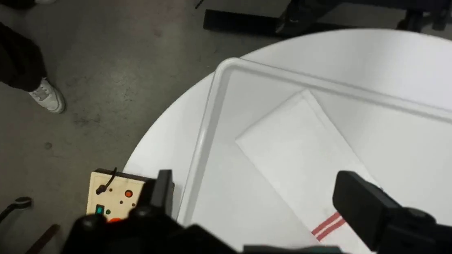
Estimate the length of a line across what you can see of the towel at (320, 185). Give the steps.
Physical size ≈ 14.4 cm
Edges: (291, 207), (357, 158)
Apparent size = √((357 − 291)² + (207 − 158)²) = 82 px
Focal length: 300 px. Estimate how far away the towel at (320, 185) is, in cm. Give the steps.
Distance = focal length × physical size ÷ apparent size = 300 × 14.4 ÷ 82 = 52.7 cm
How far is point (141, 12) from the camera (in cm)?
119.6
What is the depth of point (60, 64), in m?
1.267
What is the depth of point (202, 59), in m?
1.212
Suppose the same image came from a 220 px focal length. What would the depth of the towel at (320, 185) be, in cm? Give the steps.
Distance = focal length × physical size ÷ apparent size = 220 × 14.4 ÷ 82 = 38.6 cm
